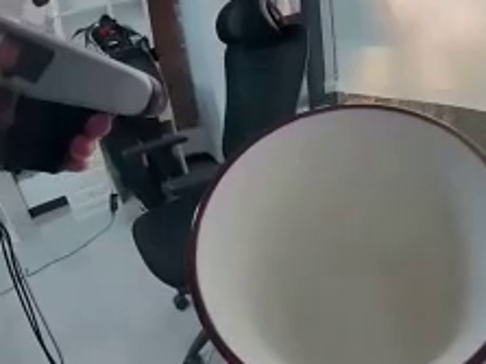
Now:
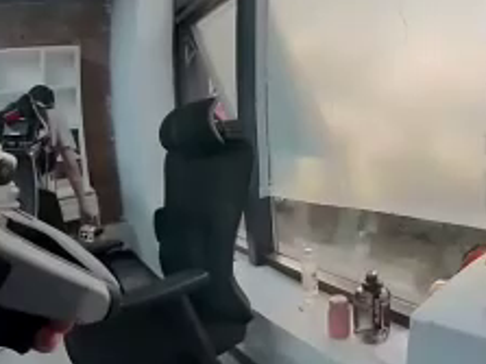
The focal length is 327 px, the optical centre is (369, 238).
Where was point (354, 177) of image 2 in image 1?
[421, 67]
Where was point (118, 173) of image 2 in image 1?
[192, 80]
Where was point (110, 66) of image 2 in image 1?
out of view
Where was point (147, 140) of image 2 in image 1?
[211, 39]
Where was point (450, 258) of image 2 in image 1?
out of view
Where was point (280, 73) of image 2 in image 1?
out of view
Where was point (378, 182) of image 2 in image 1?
[446, 71]
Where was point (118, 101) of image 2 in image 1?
[186, 7]
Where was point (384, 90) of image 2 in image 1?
out of view
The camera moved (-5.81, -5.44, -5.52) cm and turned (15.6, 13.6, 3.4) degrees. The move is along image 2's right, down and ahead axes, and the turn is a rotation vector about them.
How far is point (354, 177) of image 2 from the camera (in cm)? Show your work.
Match in image 1: (421, 67)
Lens distortion: too large to triangulate
Depth by eye ≈ 124.5 cm
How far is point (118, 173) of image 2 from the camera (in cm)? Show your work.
Match in image 1: (192, 80)
Lens distortion: too large to triangulate
Depth by eye ≈ 270.7 cm
